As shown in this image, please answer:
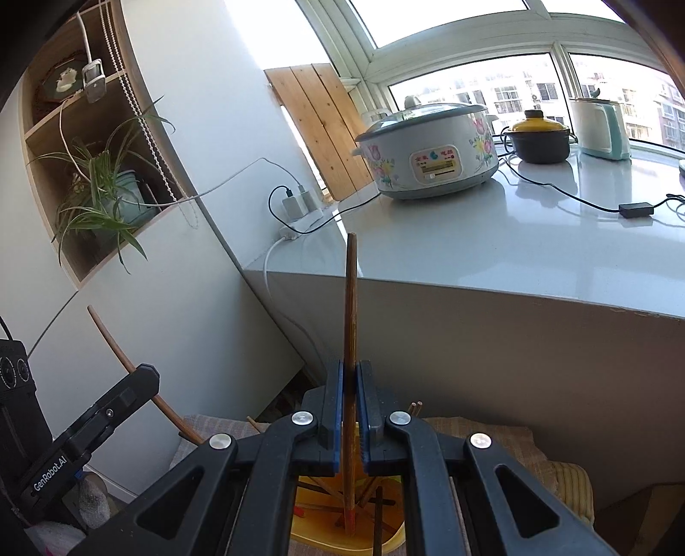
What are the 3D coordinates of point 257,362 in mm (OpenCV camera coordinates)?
(-212, 161, 605)

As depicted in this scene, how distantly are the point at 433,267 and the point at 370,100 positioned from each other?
0.854 m

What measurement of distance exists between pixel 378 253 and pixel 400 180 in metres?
0.163

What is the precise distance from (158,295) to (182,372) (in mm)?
172

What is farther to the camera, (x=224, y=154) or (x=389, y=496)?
(x=224, y=154)

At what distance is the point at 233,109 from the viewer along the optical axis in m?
0.448

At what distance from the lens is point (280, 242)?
57.8cm

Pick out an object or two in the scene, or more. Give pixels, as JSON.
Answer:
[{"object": "kettle", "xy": [600, 128]}]

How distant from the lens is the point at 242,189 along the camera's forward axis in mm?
509

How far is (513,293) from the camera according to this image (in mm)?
187

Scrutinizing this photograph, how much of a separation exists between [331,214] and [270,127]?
0.273 metres

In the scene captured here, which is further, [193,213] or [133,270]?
[193,213]

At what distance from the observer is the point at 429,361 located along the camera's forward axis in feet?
1.026

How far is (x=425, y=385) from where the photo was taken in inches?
13.89

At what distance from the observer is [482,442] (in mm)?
64

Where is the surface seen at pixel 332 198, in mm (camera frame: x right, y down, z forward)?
(-33, -264, 669)

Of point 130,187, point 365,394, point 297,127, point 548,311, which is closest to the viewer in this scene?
point 365,394

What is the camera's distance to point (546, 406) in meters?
0.218
